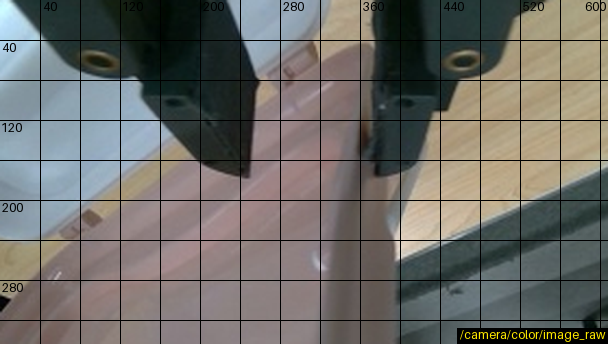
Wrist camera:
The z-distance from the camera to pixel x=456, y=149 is 14 inches.
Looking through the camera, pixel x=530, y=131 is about 14 inches away.
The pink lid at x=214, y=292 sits 7 inches from the camera.
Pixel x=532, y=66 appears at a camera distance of 12 inches.
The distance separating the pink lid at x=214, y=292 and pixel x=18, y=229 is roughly 5 inches.
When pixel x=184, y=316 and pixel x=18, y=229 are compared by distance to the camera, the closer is pixel x=184, y=316.
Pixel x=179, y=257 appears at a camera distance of 8 inches.
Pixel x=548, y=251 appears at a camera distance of 54 inches.
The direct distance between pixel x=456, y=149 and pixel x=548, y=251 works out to 47 inches.
